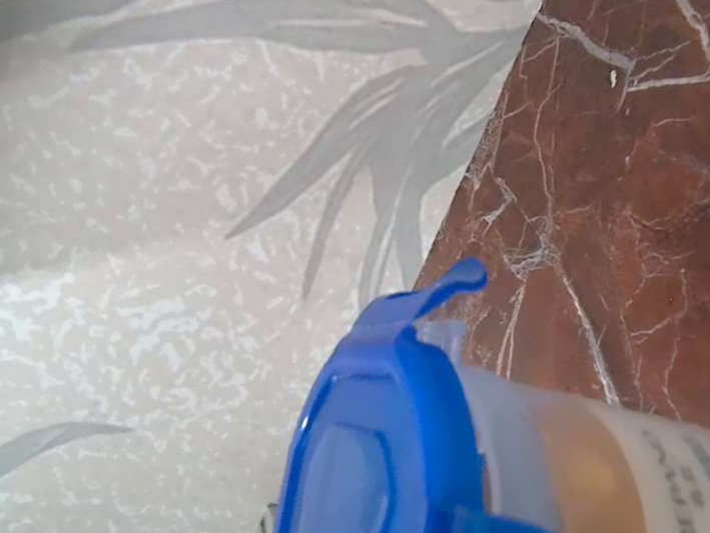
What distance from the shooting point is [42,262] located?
47.6 centimetres

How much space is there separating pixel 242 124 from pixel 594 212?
9.72 inches

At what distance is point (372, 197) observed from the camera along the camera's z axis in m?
0.50

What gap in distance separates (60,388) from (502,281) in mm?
326

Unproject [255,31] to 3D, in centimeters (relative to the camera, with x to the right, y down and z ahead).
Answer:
(-5.8, -13.8, 43.0)

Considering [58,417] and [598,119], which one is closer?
[598,119]

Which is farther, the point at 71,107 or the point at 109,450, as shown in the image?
the point at 109,450

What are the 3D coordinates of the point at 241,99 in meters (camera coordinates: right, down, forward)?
(-0.069, -0.101, 0.449)

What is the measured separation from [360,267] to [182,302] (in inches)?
4.92

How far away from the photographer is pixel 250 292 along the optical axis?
516mm

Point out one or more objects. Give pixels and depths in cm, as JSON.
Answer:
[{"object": "plastic container", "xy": [689, 512], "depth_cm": 12.7}]

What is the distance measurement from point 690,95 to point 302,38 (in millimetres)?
256

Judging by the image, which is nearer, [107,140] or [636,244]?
[636,244]

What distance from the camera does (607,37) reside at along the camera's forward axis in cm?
32.1

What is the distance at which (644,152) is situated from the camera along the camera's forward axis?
28.0 cm

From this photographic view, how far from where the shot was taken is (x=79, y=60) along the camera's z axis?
42.2 cm

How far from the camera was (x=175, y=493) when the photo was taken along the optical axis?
0.59m

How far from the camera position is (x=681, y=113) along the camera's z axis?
0.26 metres
